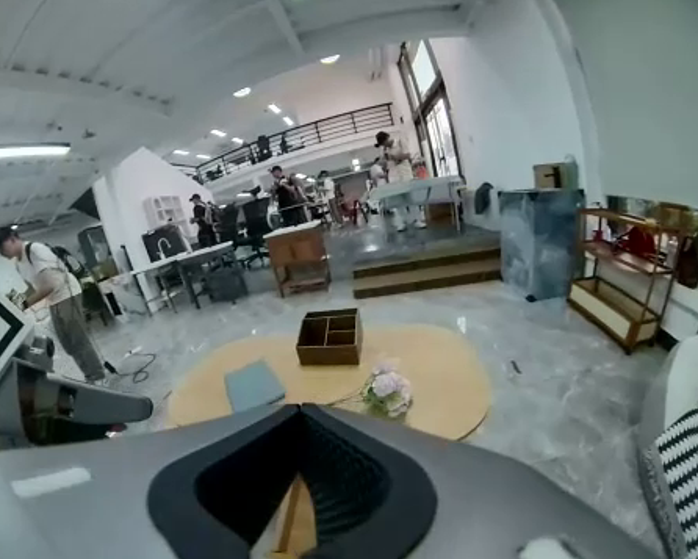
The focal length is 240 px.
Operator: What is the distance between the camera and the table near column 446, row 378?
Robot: 57.8 cm.
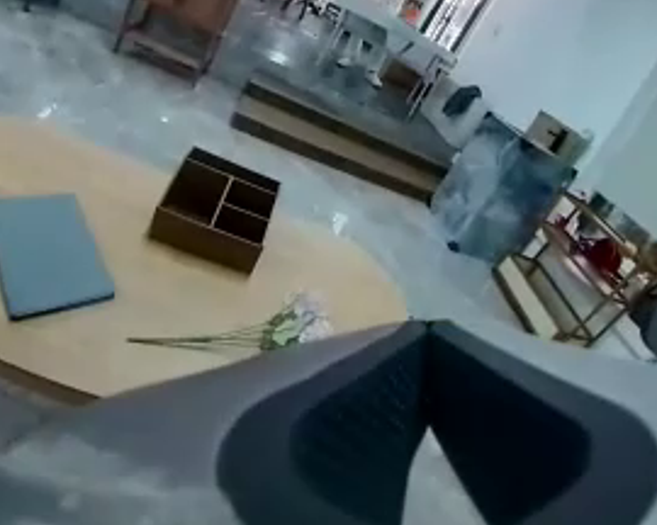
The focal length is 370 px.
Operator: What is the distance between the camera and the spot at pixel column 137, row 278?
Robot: 58.5 cm.
